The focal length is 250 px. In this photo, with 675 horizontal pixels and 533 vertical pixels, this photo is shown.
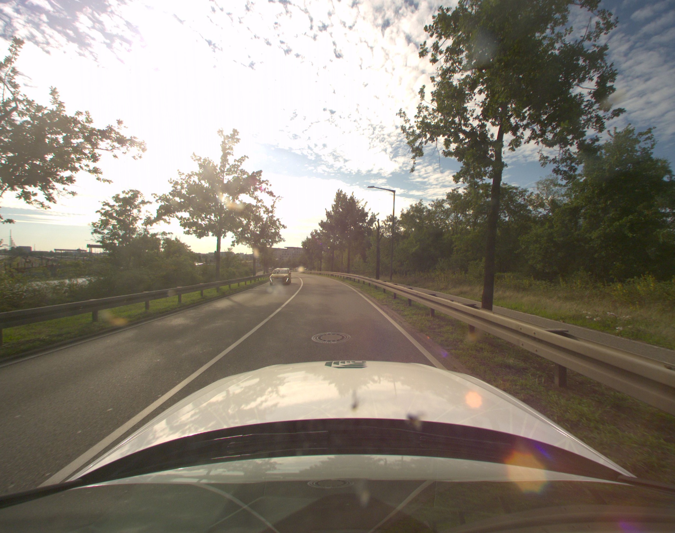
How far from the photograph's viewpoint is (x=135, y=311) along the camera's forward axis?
8.72m

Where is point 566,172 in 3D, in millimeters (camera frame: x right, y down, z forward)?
(3493, -1415, 3931)

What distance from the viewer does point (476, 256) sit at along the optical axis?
2776cm

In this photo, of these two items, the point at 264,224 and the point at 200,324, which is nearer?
the point at 200,324

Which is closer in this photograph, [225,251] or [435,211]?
[435,211]

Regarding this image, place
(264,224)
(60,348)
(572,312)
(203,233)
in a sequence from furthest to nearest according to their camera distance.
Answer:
(264,224) > (203,233) > (572,312) > (60,348)

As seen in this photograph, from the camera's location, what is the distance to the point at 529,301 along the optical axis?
890cm

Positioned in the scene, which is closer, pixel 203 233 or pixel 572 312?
pixel 572 312

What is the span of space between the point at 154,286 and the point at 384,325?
1480cm

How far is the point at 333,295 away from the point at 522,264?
68.8 feet

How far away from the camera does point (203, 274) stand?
23.2 metres

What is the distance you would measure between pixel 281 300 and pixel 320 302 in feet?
7.06

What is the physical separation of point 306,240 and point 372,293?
53526 millimetres

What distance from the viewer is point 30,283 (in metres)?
10.7

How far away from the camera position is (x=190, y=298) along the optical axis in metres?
12.2

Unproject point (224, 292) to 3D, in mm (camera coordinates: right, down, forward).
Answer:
(-6732, 1579, 14481)

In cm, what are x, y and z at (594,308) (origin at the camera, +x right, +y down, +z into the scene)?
(661, 113, 661)

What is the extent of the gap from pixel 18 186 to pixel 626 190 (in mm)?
25866

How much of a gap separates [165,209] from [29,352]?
33.8 feet

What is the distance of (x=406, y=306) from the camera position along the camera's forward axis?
28.5 ft

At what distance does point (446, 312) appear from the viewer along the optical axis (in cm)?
528

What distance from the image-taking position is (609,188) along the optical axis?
14.8 metres

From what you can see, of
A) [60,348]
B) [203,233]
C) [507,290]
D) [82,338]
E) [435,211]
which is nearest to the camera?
[60,348]
